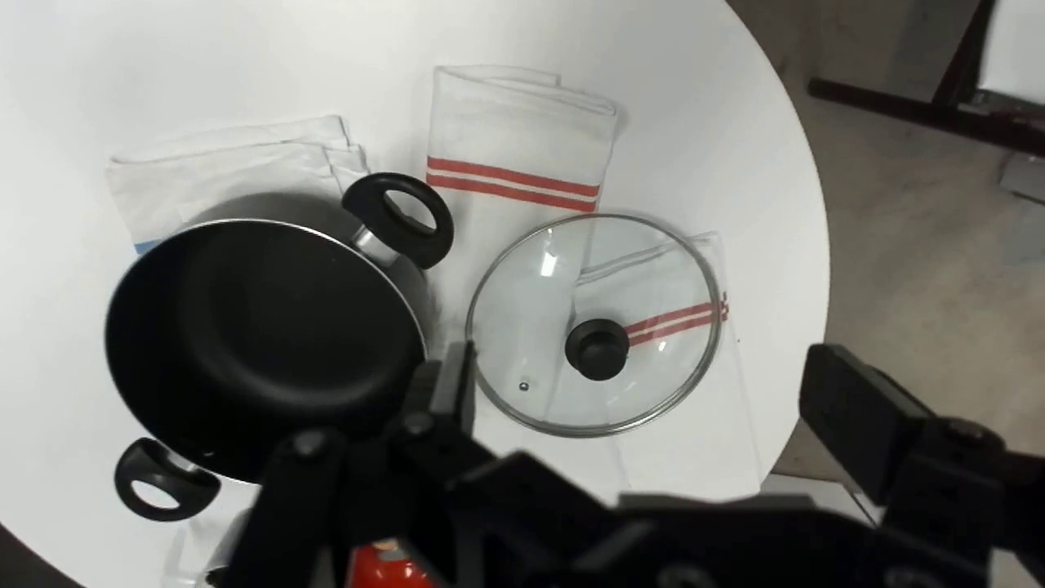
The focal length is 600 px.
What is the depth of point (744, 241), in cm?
56.5
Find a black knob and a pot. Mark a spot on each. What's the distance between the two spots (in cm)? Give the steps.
Black knob: pixel (597, 341), depth ≈ 54.1 cm
Pot: pixel (270, 317), depth ≈ 55.7 cm
Offset across the image ≈ 30.2 cm
Depth offset = 55.7 - 54.1 = 1.6 cm
Distance = √(offset across the image² + depth offset²) = √(30.2² + 1.6²) = 30.2 cm
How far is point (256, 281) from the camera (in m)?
0.541
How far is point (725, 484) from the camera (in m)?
0.699
